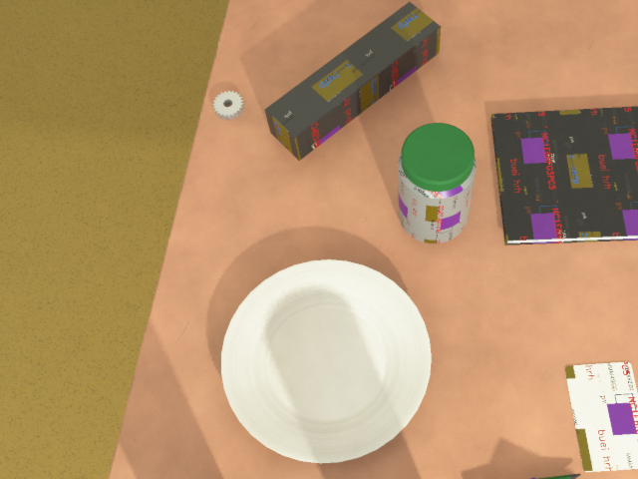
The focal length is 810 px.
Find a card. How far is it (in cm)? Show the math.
Position in the image: (605, 415)
Opposite edges: (600, 363), (607, 470)
Apparent size = √((607 - 600)² + (470 - 363)²) = 107 px
Actual size ≈ 8.6 cm
Distance = focal length · actual size / apparent size = 810 · 8.6 / 107 = 65.1 cm
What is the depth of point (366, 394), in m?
0.672
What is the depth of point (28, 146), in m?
1.742
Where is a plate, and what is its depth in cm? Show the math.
Position in the image: (326, 361)
Opposite edges: (221, 361), (430, 361)
Apparent size = 430 - 221 = 209 px
Actual size ≈ 17.3 cm
Distance = focal length · actual size / apparent size = 810 · 17.3 / 209 = 67.0 cm
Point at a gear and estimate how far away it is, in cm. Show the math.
Position in the image: (230, 110)
Opposite edges: (215, 113), (241, 98)
Apparent size = √((241 - 215)² + (113 - 98)²) = 30 px
Actual size ≈ 3.0 cm
Distance = focal length · actual size / apparent size = 810 · 3.0 / 30 = 81.0 cm
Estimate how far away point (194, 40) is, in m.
1.829
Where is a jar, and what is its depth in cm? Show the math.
Position in the image: (436, 182)
Opposite edges: (398, 183), (473, 183)
Apparent size = 473 - 398 = 75 px
Actual size ≈ 6.1 cm
Distance = focal length · actual size / apparent size = 810 · 6.1 / 75 = 65.9 cm
